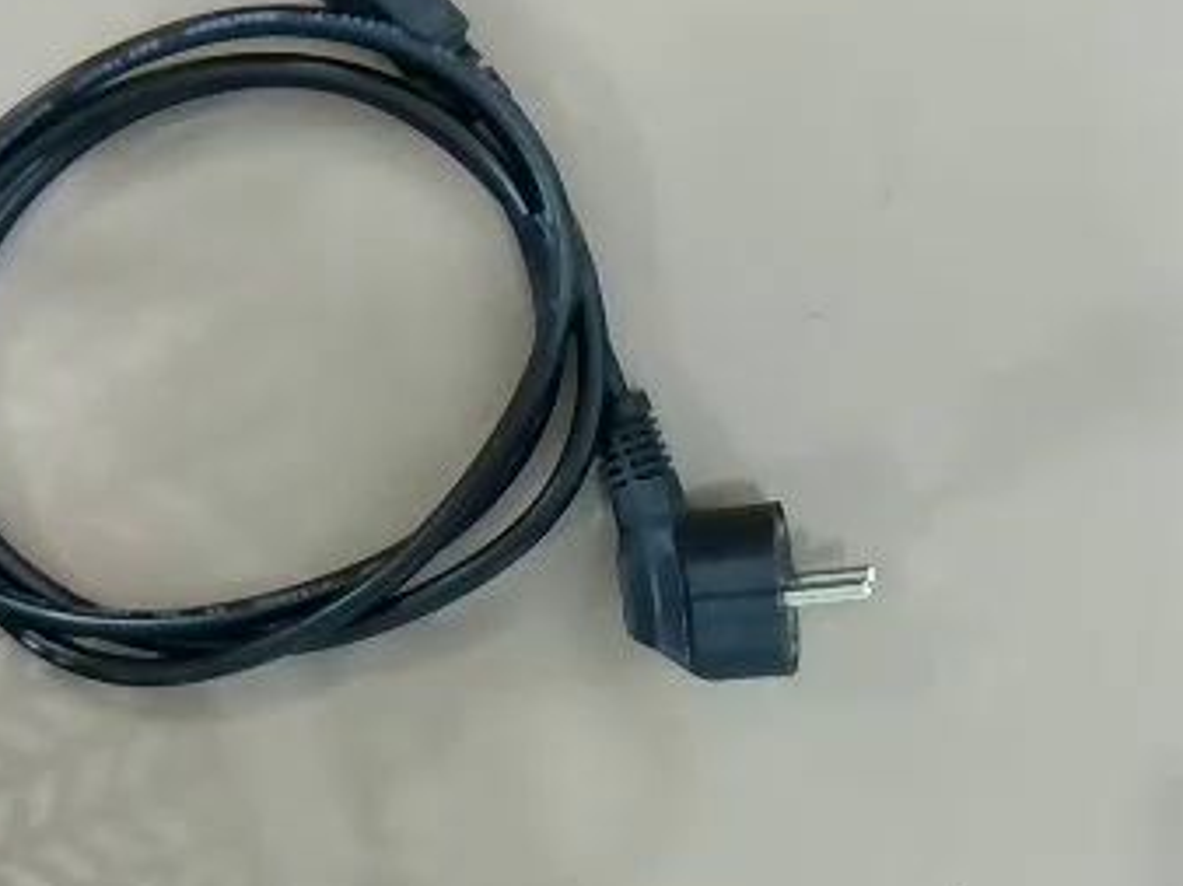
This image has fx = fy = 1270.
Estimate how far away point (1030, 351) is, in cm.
28.3
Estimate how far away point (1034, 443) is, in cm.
28.8
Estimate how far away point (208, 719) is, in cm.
28.5
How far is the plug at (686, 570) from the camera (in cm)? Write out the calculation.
Real span ≈ 3.5 cm
Opposite edges: (635, 639), (736, 505)
Apparent span = √((736 − 635)² + (639 − 505)²) = 168 px
Depth = focal length × real span / apparent span = 1270 × 3.5 / 168 = 26.5 cm
